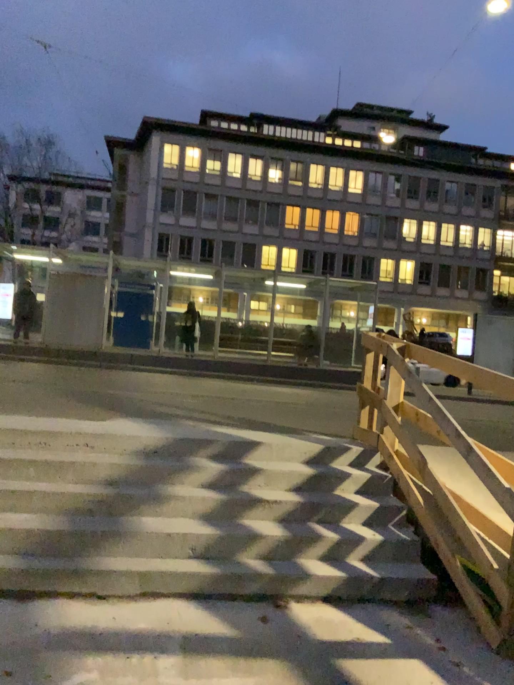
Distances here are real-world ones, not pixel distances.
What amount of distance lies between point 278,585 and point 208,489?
959mm

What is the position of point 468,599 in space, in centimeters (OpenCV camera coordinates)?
(130, 162, 348)

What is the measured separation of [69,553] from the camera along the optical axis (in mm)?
3656

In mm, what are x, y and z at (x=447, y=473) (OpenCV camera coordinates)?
(1400, 1016, 4156)

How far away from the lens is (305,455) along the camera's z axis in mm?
4910

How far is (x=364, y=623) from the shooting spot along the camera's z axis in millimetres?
3416

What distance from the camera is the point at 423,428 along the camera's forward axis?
14.6 feet

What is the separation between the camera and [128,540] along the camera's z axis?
3.84 metres

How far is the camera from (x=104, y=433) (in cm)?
475

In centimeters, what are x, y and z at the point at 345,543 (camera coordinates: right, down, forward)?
(65, 152, 414)

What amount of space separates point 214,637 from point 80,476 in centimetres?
171

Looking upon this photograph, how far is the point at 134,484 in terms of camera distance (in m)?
4.31

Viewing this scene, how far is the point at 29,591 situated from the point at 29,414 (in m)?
1.84

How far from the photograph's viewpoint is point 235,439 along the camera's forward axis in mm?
4953

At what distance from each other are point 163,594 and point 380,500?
191 centimetres

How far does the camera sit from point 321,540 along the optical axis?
13.6ft
